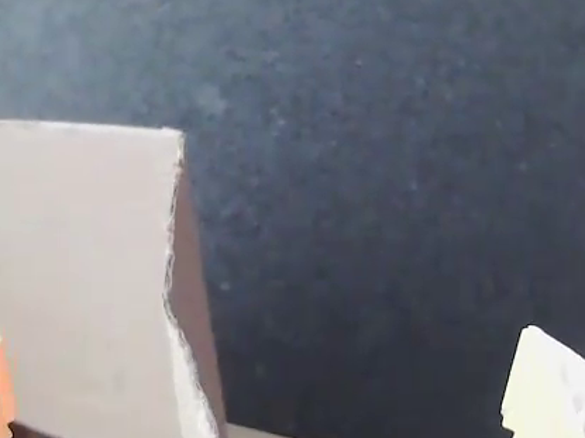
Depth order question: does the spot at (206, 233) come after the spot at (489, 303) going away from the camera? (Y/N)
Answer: Y
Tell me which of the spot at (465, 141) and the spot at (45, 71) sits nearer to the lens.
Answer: the spot at (465, 141)
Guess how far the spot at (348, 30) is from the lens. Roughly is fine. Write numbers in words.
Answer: thirty-four centimetres
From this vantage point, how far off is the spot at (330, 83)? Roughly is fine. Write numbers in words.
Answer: thirty-four centimetres
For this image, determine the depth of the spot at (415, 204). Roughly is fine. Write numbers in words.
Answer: thirty-two centimetres
